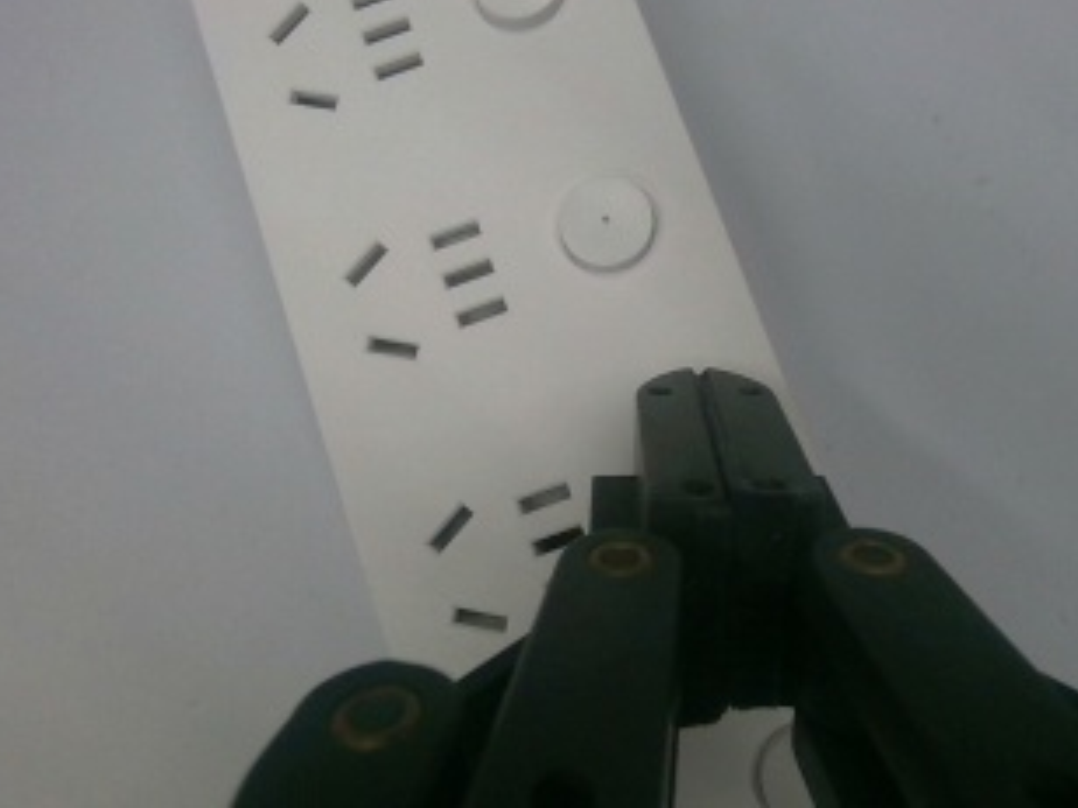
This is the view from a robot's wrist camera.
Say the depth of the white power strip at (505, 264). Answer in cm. ~11.3cm.
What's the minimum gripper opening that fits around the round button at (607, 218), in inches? ~0.5in.
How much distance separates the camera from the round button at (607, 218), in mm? ~112mm.
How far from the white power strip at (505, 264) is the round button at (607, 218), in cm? ~1.6cm.
